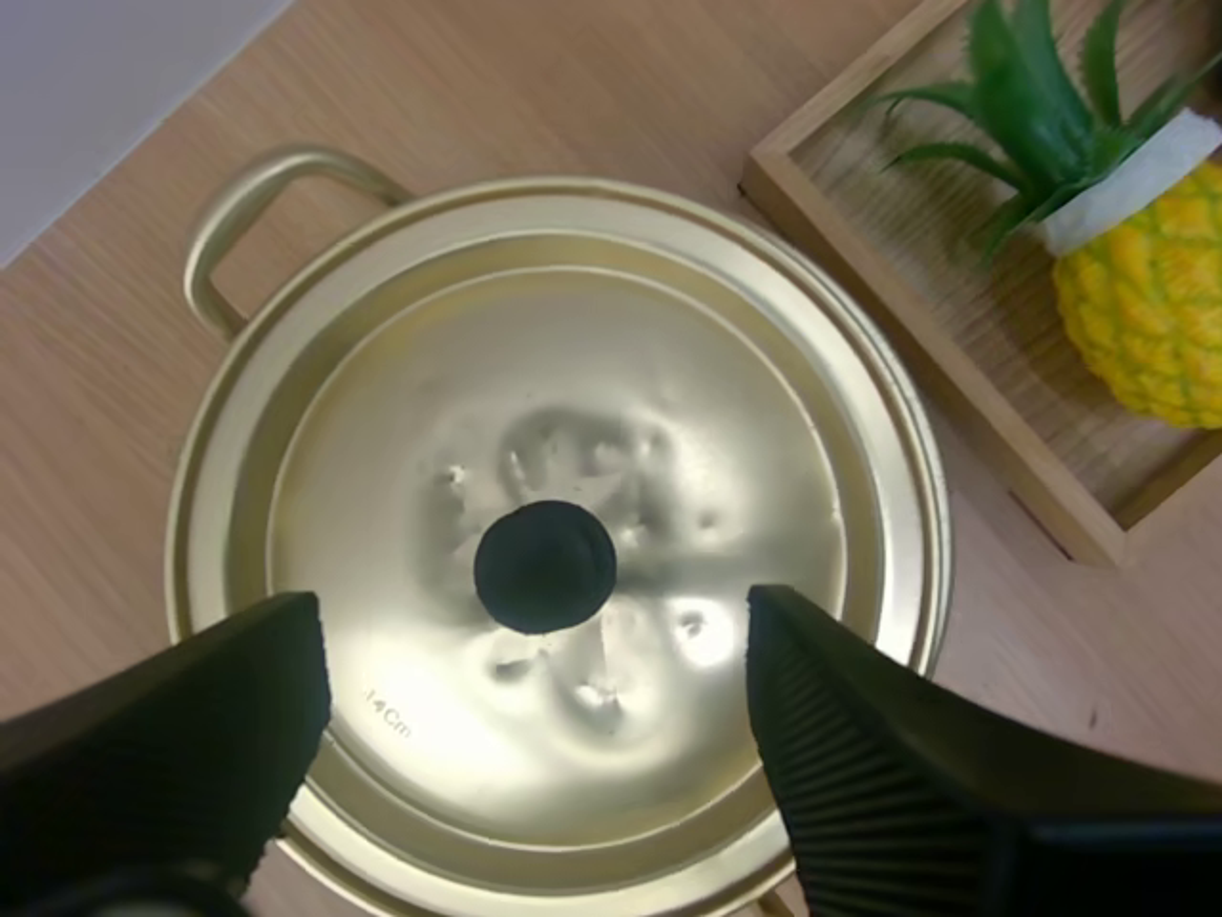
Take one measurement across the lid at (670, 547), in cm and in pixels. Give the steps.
Actual size ≈ 17.3 cm
Endpoints: (167, 547), (949, 547)
Size in pixels = 949 - 167 = 782 px
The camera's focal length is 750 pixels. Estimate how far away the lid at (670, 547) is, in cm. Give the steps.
Distance = focal length * actual size / size in pixels = 750 * 17.3 / 782 = 16.6 cm
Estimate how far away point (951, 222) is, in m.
0.226
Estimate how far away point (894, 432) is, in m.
0.164
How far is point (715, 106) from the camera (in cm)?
23.9
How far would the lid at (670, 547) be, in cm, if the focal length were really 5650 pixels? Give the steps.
Distance = focal length * actual size / size in pixels = 5650 * 17.3 / 782 = 125.0 cm
